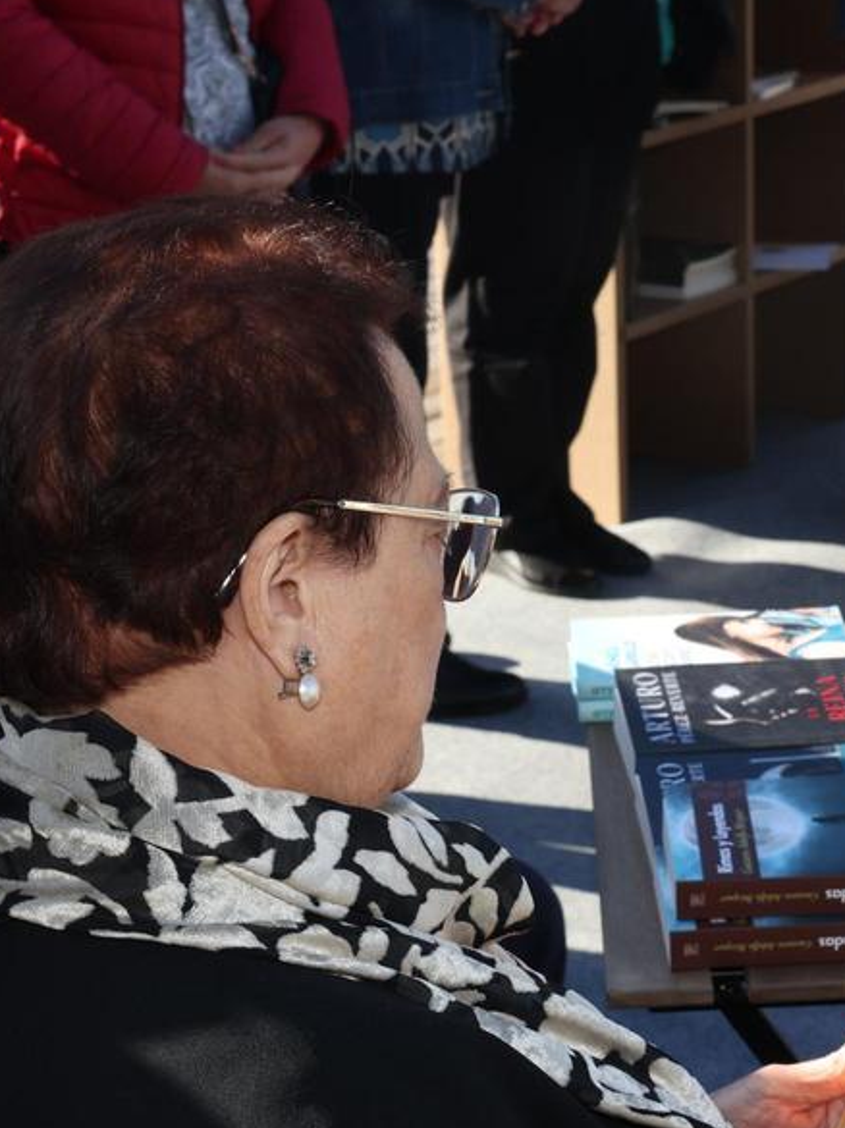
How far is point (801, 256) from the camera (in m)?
5.719
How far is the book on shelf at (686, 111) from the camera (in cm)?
537.1
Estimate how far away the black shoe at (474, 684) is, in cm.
433.2
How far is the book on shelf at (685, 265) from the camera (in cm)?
544.5
